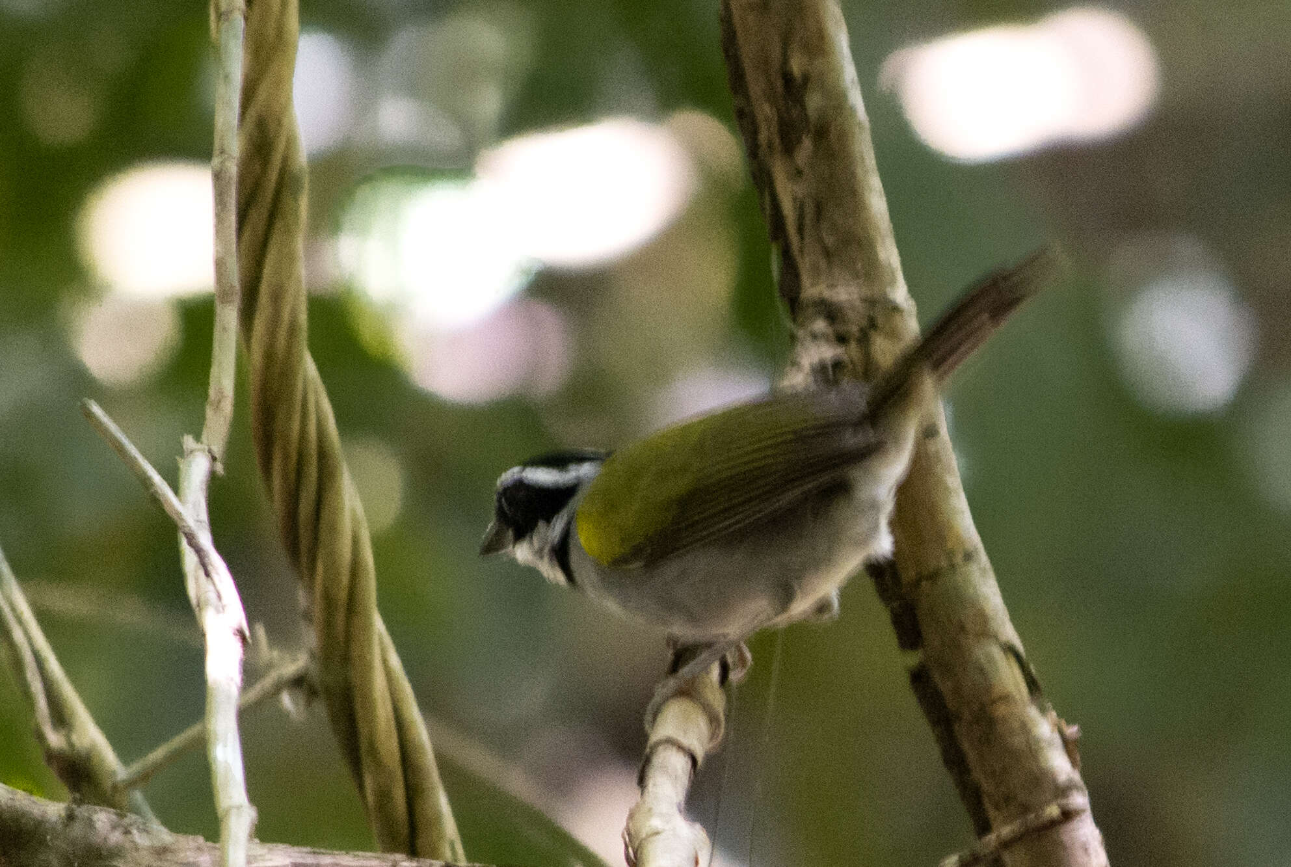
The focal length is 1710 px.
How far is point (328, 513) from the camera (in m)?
0.351
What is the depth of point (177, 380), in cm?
48.1
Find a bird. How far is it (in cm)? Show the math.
Pixel: (744, 495)
Endpoints: (562, 585), (1053, 267)
Span in the image = √((1053 − 562)² + (585 − 267)²) = 585 px
Actual span ≈ 14.4 cm
Depth = focal length × actual span / span in the image = 1710 × 14.4 / 585 = 42.1 cm
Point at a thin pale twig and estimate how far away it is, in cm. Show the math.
Pixel: (199, 728)
Endpoints: (116, 785), (307, 661)
Span in the image = √((307 − 116)² + (785 − 661)²) = 228 px
Actual span ≈ 4.7 cm
Depth = focal length × actual span / span in the image = 1710 × 4.7 / 228 = 35.2 cm
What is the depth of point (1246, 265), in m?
0.525
